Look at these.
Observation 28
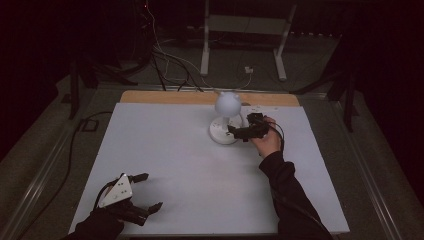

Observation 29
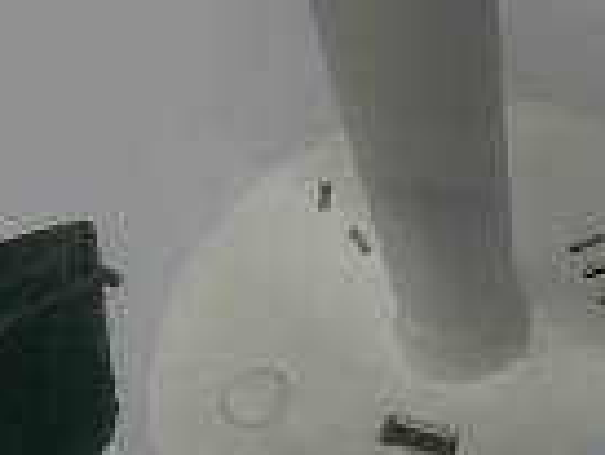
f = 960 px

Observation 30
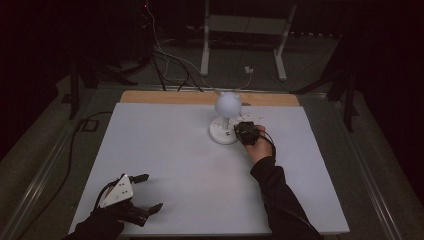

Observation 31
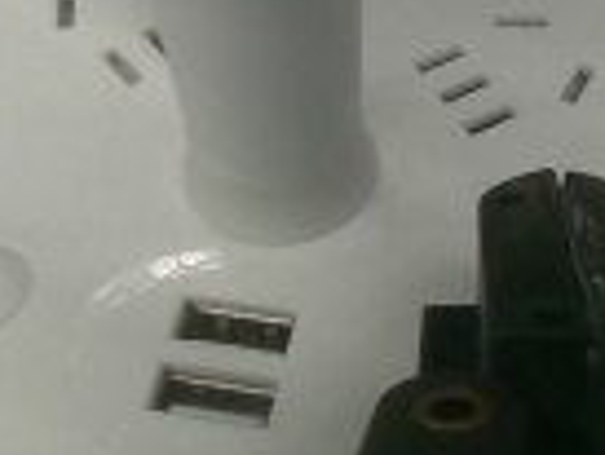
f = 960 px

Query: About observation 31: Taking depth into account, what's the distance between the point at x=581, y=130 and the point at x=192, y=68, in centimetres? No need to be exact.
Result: 5
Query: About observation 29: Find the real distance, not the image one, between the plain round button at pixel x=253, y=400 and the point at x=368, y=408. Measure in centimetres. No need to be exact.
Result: 2
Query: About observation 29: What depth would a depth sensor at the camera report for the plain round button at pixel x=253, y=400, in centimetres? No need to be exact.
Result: 17
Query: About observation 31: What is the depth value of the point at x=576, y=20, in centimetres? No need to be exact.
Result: 14
